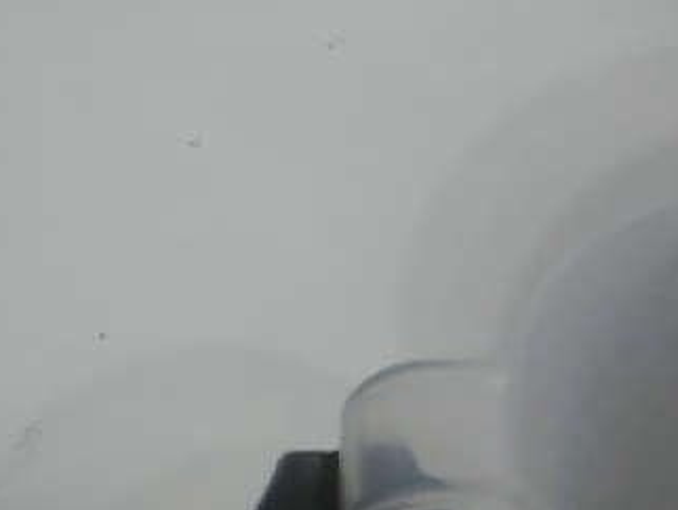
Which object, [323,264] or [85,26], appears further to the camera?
[85,26]

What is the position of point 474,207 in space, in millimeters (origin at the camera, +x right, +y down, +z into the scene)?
(30, -10, 239)

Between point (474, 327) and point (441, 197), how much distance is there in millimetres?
40

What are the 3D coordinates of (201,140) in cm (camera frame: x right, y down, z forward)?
(-3.2, -2.7, 25.8)

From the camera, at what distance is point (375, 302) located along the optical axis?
0.217 meters

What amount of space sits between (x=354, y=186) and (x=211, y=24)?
0.263ft

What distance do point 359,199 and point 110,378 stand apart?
0.228 feet

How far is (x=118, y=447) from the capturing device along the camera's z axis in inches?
7.53

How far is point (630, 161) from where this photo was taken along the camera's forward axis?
253mm

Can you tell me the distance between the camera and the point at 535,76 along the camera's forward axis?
278mm

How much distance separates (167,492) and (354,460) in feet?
0.254

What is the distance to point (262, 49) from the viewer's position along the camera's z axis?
28.7 centimetres

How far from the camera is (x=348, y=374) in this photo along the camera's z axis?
203 millimetres

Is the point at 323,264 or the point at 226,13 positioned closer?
the point at 323,264

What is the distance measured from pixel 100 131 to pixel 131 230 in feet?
0.125

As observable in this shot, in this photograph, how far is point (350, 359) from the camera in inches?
8.10

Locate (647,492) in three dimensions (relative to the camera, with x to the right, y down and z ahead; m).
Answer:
(0.054, 0.041, 0.188)

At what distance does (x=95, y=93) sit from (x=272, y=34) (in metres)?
0.051

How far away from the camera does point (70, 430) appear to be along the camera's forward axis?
0.637 ft

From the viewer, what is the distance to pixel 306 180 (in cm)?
24.6

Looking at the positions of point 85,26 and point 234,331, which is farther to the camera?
point 85,26
